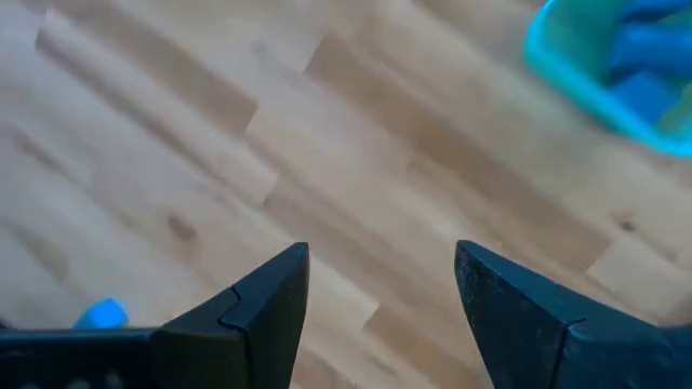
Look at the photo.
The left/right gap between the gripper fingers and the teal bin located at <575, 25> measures sixteen centimetres to the right.
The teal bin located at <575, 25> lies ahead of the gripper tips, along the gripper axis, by nineteen centimetres.
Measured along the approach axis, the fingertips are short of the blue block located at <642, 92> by fifteen centimetres.
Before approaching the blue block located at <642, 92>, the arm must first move eighteen centimetres to the right and four centimetres up.
